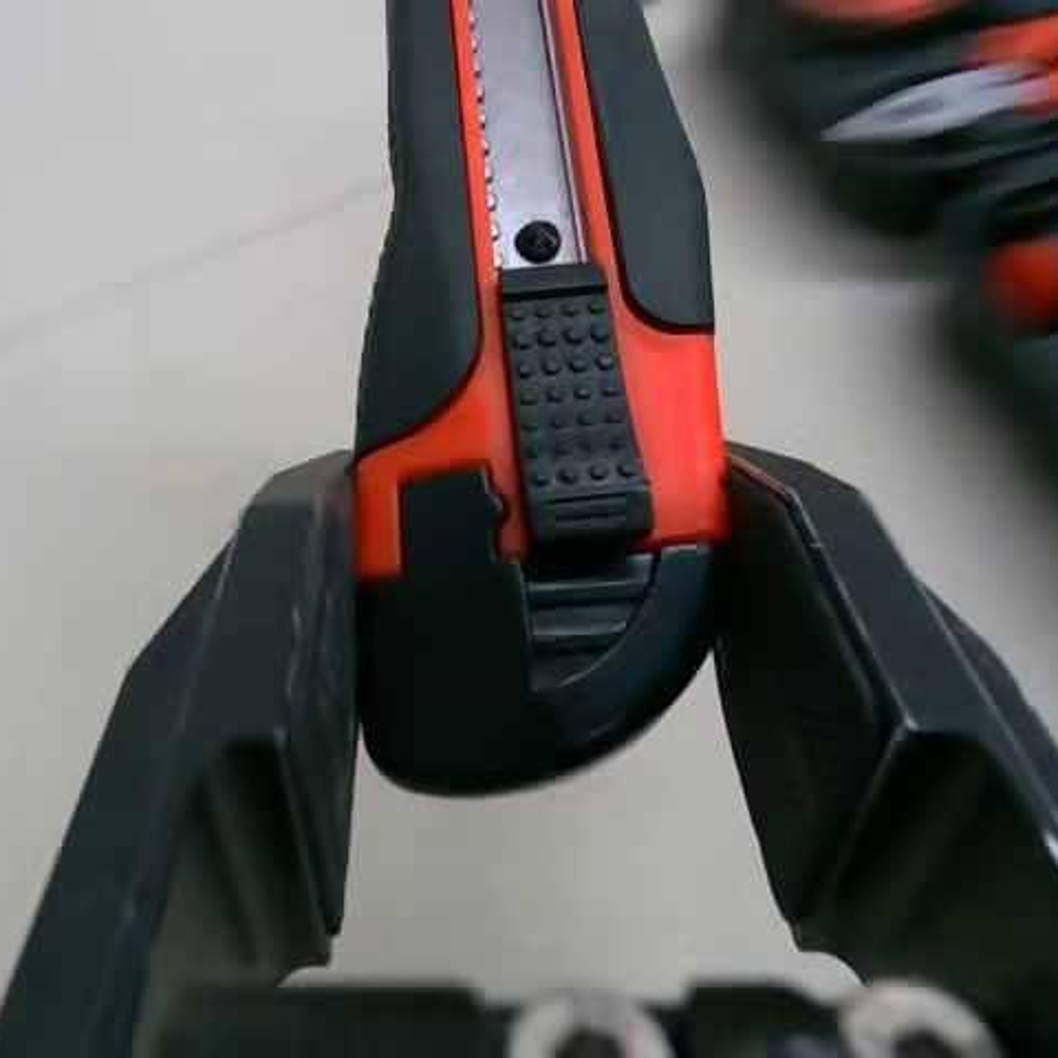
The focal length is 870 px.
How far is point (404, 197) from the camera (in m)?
0.09
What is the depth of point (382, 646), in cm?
7.8
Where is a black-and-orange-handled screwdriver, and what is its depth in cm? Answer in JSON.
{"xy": [541, 461], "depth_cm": 8.1}
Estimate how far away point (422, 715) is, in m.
0.08
